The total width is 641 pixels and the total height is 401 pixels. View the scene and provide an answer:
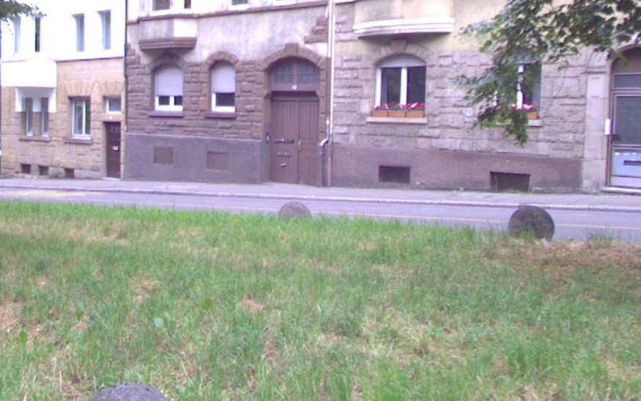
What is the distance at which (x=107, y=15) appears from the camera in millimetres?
26672

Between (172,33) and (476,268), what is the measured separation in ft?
64.0

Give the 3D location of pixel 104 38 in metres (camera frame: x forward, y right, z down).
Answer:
(27.22, -8.33, -6.06)

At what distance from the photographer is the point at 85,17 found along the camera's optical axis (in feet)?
88.9

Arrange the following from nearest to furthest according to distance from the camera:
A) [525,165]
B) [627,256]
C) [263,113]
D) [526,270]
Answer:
[526,270], [627,256], [525,165], [263,113]

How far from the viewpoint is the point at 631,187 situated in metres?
17.3

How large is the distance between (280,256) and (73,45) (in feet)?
76.5

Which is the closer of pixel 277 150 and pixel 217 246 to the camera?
pixel 217 246

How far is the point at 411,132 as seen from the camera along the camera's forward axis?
19848mm

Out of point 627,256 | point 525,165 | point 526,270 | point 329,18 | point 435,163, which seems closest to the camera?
point 526,270

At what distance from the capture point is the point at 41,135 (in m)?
29.5

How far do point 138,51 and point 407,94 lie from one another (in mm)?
10598

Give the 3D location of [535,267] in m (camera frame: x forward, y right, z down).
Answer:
(6.21, 1.68, 0.50)

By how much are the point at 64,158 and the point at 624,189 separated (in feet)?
66.3

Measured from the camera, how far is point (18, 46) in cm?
2890

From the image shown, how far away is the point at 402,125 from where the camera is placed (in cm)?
1990

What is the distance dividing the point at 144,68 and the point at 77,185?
18.9 feet

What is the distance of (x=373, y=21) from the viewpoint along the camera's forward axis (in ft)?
64.7

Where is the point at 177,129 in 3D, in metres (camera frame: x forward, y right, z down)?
(24.64, -4.88, -2.36)

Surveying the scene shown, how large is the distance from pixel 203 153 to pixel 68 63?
8140mm

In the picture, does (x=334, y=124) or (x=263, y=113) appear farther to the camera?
(x=263, y=113)

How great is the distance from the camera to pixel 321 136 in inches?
843
